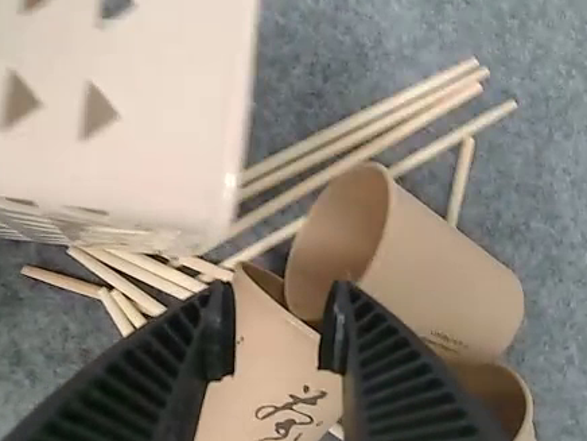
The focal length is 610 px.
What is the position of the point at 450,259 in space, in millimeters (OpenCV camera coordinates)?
(65, 16, 259)

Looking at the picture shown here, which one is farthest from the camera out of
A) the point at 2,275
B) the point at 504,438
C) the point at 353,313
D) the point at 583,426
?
the point at 583,426

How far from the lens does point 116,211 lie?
0.141 meters

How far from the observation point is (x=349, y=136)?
310 mm

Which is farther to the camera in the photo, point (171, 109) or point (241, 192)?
point (241, 192)

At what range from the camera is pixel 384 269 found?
0.235 meters

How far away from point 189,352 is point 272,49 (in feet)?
0.716

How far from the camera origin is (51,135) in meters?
0.134

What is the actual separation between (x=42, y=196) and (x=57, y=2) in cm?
4.4

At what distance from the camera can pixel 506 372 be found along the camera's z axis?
0.929ft

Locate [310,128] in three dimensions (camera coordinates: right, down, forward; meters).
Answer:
(0.008, -0.046, 0.305)

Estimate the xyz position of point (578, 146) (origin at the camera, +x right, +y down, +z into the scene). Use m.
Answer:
(0.158, -0.041, 0.350)

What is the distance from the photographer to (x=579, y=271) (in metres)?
0.352

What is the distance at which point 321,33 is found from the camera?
30.7 cm

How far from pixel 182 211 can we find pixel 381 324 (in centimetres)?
5.4

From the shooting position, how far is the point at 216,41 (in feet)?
0.472

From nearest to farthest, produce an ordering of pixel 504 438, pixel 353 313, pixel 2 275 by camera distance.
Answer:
pixel 504 438 < pixel 353 313 < pixel 2 275

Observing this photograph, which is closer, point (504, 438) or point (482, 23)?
point (504, 438)

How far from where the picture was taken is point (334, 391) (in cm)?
23.0

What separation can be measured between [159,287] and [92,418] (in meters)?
0.191

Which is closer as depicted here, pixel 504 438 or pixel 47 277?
pixel 504 438

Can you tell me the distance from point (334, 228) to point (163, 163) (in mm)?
165

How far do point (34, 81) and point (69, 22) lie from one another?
0.052 feet
